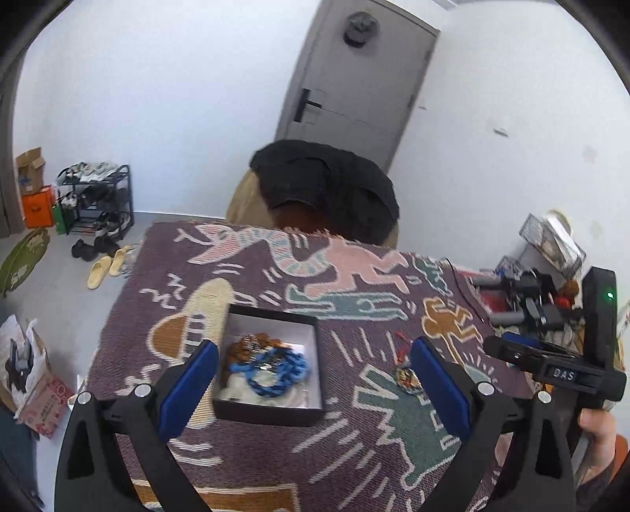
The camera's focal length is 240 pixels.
**How far back from the lens is the spot at pixel x=359, y=80?**
48.3 inches

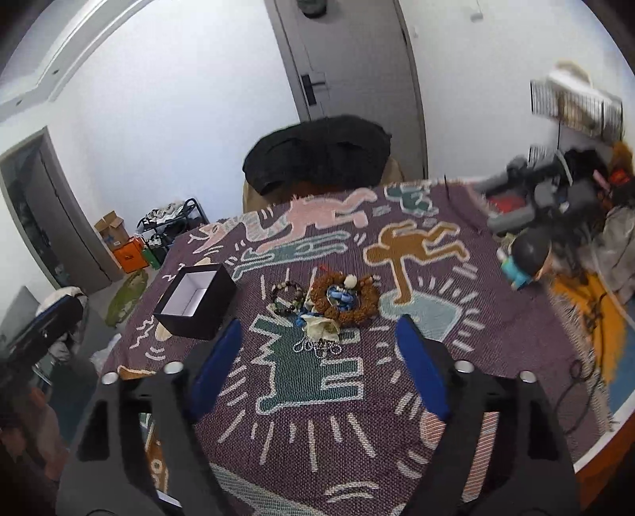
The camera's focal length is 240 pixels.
**How far back from the lens is the spot at pixel x=432, y=89?**
45.4 inches

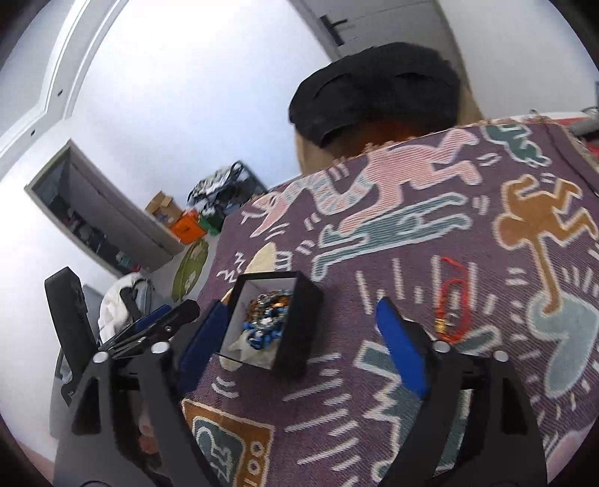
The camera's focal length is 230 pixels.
**How far back from the lens is the spot at pixel x=400, y=309?**
8.7 inches

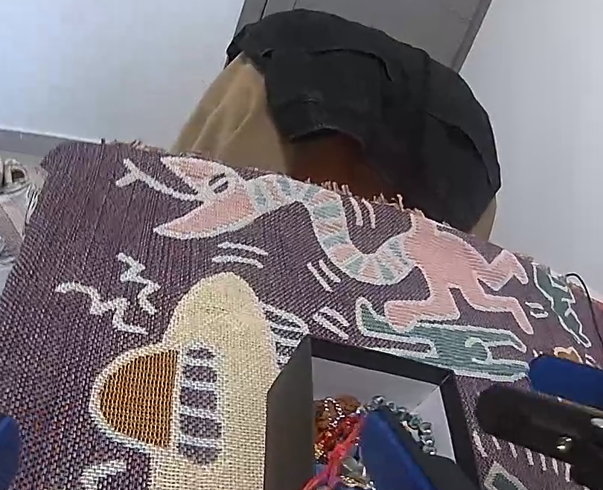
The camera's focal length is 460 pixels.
**How far back from the lens is the spot at pixel x=417, y=83?**
26.8 inches

